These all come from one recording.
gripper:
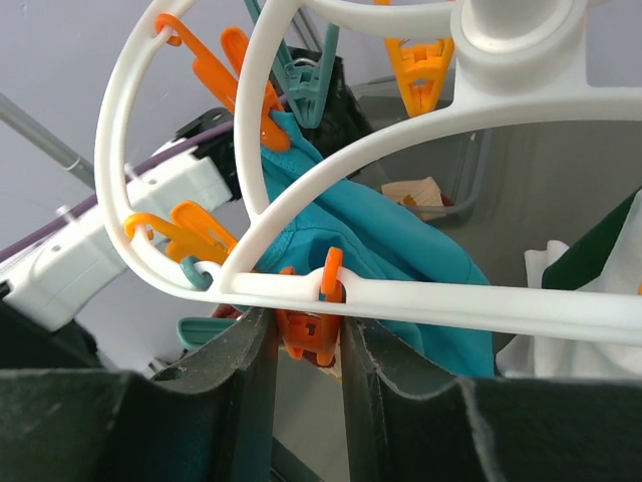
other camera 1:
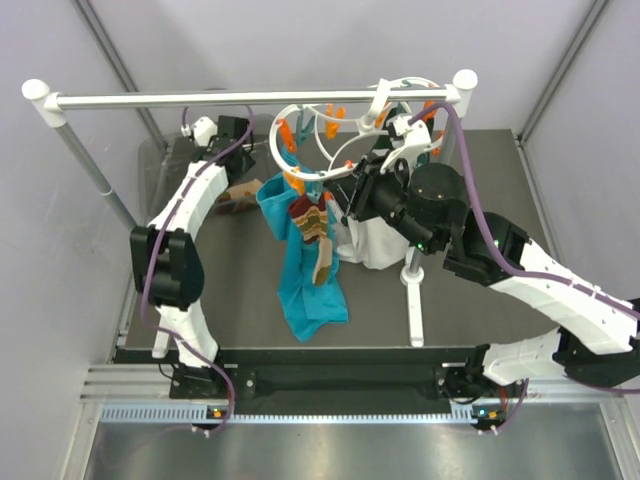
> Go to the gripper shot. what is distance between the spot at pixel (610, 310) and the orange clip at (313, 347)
About 82 millimetres
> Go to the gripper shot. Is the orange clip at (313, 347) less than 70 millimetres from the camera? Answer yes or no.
No
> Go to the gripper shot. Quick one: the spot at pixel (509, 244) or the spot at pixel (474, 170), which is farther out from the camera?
The spot at pixel (474, 170)
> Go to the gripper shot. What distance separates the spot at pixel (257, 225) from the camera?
About 116 millimetres
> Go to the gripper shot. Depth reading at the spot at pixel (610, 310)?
About 80 millimetres
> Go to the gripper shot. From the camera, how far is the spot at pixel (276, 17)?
About 118 millimetres
